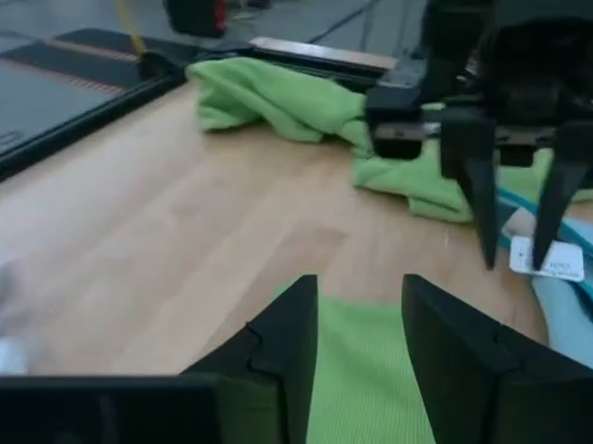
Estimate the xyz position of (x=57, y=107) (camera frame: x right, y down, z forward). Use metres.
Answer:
(-1.442, -0.692, 2.517)

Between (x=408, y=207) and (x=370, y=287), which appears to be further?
(x=408, y=207)

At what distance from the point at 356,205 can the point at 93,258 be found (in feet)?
0.77

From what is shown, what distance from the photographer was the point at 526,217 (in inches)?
12.92

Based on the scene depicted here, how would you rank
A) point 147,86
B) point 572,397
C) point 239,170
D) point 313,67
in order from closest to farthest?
point 572,397 < point 239,170 < point 147,86 < point 313,67

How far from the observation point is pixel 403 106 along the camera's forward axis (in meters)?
0.22

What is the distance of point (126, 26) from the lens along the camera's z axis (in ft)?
11.97

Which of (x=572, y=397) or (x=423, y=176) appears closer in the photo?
(x=572, y=397)

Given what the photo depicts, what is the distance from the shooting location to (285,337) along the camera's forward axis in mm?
69

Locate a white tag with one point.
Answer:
(545,258)

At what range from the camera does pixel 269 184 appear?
1.367 ft

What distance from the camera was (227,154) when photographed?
465 mm

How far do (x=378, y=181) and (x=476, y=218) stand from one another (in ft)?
0.61

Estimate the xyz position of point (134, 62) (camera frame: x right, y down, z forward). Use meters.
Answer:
(-1.187, -1.175, 3.021)

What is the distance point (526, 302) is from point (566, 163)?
0.14 meters

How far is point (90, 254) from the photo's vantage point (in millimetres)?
345

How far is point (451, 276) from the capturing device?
0.31 m

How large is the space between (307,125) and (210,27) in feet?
11.02
